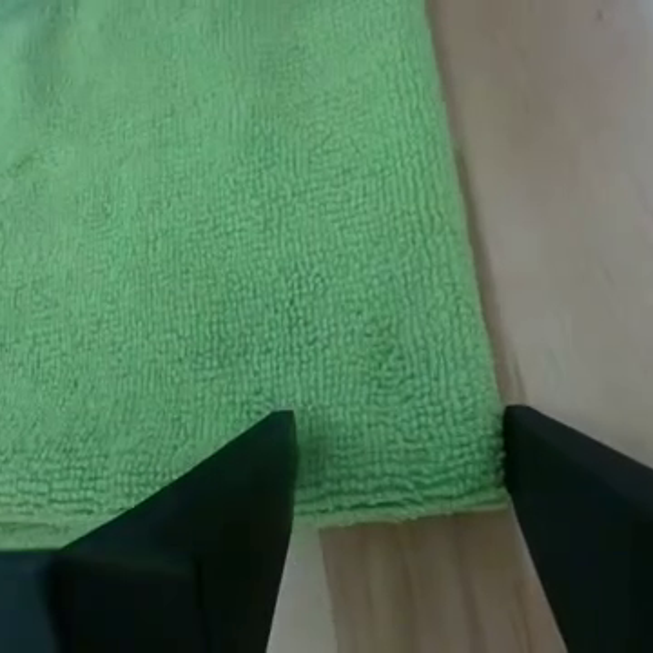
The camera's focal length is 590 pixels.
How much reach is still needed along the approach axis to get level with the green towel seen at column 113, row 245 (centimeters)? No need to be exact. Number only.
5
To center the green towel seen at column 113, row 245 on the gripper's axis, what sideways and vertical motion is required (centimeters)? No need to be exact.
left by 7, up by 3
